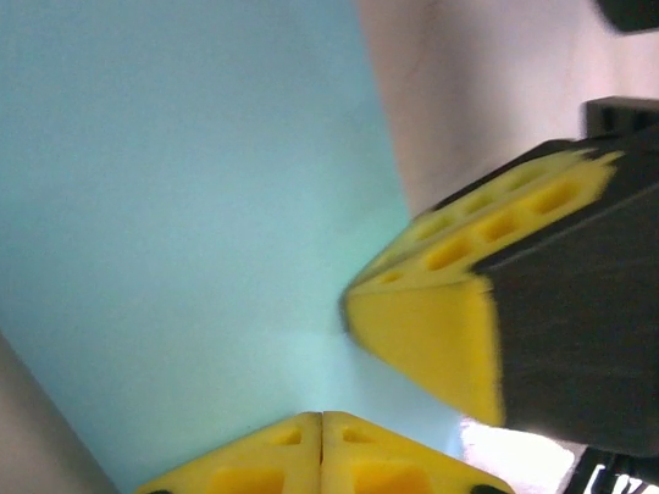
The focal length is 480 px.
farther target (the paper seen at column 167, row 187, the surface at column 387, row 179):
The surface at column 387, row 179.
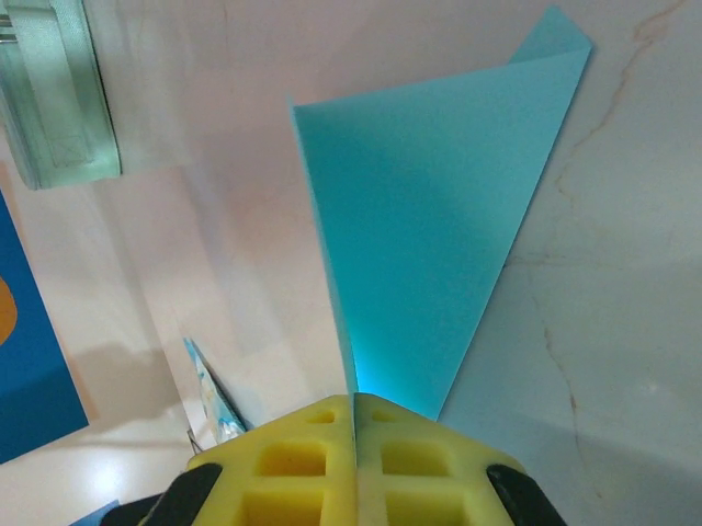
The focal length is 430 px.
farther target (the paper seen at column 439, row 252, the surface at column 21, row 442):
The surface at column 21, row 442.
